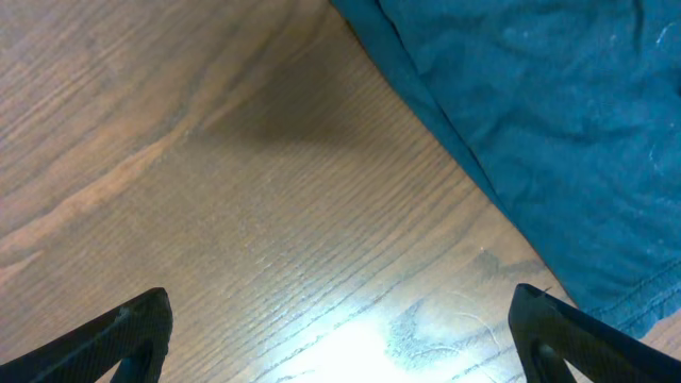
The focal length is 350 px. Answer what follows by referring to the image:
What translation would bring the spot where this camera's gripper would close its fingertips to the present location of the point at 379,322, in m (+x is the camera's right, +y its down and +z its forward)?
(0.028, 0.053, 0.133)

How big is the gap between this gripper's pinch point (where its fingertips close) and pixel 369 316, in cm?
14.4

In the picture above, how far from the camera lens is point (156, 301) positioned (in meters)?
0.089

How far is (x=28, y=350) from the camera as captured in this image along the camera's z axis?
0.234 m

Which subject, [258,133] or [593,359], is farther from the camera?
[258,133]

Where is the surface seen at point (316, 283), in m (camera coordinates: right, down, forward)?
(-0.014, 0.062, 0.230)

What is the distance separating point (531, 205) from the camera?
227 millimetres

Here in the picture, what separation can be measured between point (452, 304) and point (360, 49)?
182mm

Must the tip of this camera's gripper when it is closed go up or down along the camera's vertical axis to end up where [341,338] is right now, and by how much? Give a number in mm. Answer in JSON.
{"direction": "down", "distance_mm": 64}

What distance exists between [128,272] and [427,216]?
0.206 meters

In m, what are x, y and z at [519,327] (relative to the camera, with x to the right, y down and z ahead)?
(0.049, 0.037, 0.092)

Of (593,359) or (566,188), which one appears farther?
(566,188)

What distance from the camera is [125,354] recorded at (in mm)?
76

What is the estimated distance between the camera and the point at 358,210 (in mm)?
231

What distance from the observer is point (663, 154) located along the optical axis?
225 mm

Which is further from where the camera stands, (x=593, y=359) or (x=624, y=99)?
(x=624, y=99)

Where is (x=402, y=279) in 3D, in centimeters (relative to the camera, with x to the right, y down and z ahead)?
(4.3, 5.9, 22.9)

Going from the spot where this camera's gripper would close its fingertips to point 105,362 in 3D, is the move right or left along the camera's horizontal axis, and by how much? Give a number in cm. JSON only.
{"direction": "left", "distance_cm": 4.7}

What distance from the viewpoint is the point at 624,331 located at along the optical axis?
8.74 inches

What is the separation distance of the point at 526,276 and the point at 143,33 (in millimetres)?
310

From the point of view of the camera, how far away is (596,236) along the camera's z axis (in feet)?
0.739

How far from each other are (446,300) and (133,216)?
0.219 m

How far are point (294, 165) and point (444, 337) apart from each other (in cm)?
15.2

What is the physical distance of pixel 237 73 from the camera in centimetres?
23.7

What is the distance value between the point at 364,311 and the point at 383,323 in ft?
0.050
